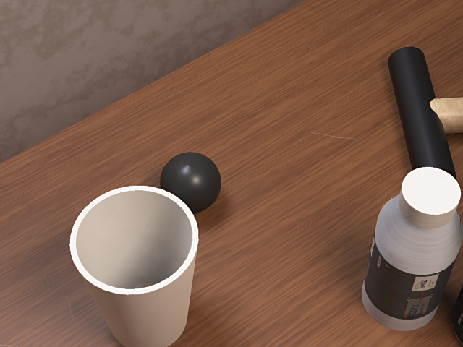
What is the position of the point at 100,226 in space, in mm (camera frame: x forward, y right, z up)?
(500, -73, -30)

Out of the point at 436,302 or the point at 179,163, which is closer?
the point at 436,302

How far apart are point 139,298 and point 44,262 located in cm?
13.1

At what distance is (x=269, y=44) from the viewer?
68.2cm

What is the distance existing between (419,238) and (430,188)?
0.091ft

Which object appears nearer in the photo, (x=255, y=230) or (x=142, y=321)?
(x=142, y=321)

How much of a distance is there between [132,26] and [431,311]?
59.7 cm

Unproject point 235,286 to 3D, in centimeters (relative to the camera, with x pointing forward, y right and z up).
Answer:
(55.8, 0.2, -7.0)

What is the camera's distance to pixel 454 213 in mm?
466

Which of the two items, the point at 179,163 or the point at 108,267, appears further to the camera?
the point at 179,163

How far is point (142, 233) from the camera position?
1.708ft

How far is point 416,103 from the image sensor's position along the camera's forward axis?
0.61 meters

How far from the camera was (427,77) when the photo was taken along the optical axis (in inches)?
24.76

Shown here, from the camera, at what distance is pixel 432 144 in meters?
0.59

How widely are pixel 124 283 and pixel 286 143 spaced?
0.16 meters

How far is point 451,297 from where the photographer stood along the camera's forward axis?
0.55m

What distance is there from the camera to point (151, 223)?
51.3 centimetres
